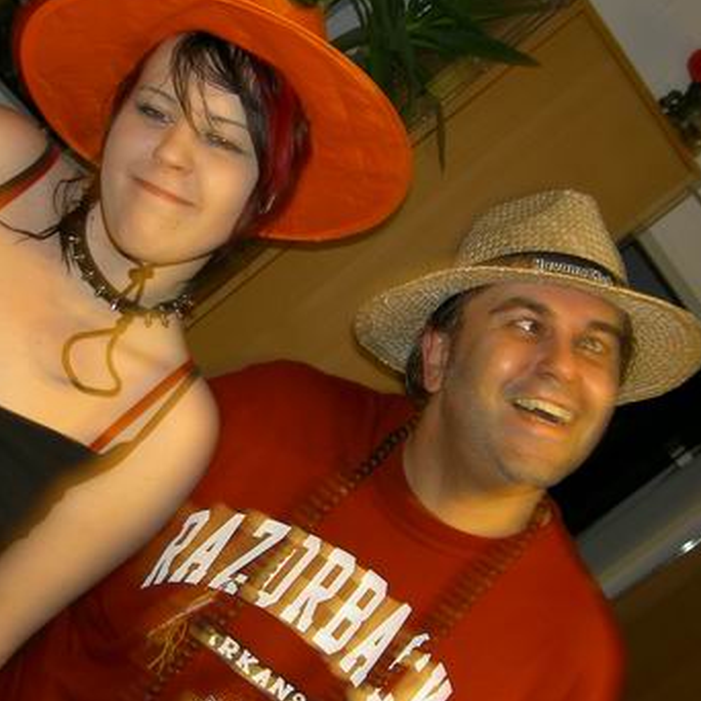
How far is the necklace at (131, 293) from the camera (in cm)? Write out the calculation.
Edges: (68, 221), (182, 316)
True span ≈ 12.4 cm
Span in the image = sqrt((182 - 68)^2 + (316 - 221)^2) = 148 px
Focal length ≈ 1480 px
Depth = focal length * true span / span in the image = 1480 * 12.4 / 148 = 124.0 cm
